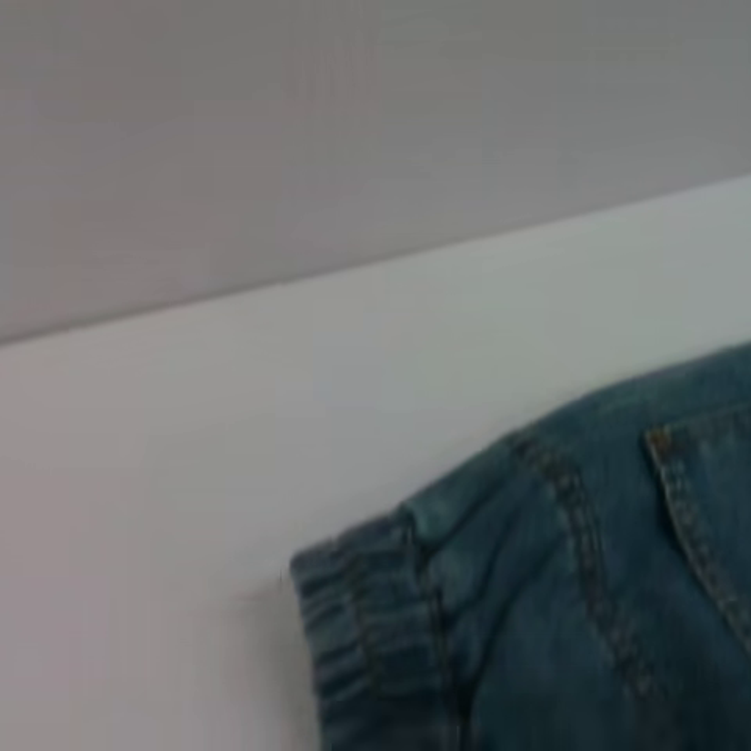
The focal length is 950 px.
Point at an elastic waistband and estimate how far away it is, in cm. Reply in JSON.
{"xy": [365, 593], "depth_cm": 29.3}
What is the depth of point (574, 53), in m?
0.387
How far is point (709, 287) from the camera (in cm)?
41.7
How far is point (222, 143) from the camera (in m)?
0.364
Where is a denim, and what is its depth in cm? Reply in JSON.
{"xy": [723, 554], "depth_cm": 31.6}
